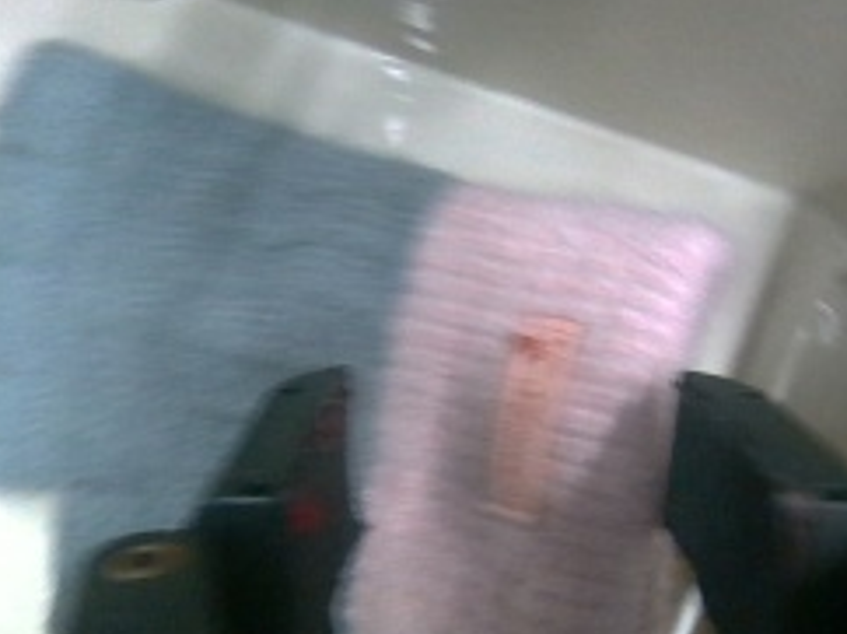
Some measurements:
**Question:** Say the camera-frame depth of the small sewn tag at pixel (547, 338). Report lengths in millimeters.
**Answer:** 128

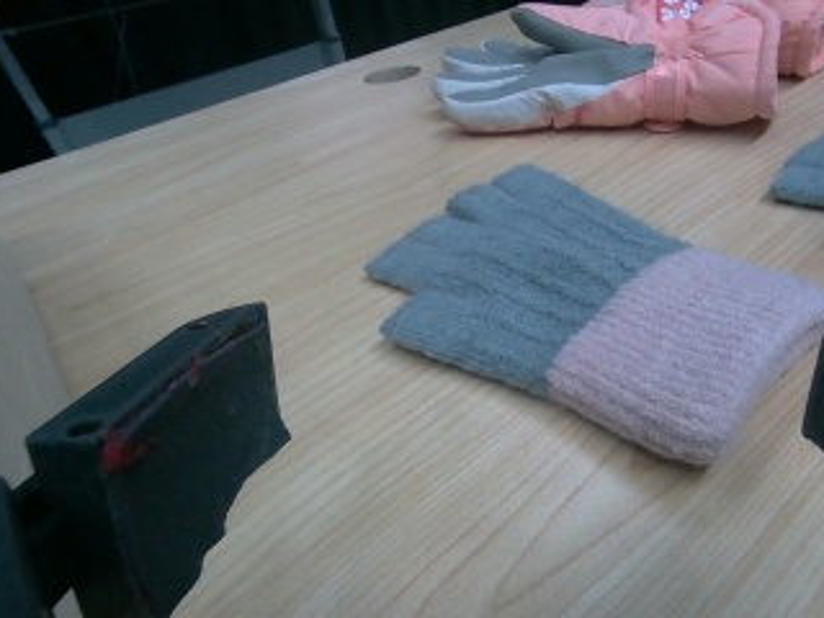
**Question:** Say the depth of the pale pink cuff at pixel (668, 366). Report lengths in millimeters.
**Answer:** 152

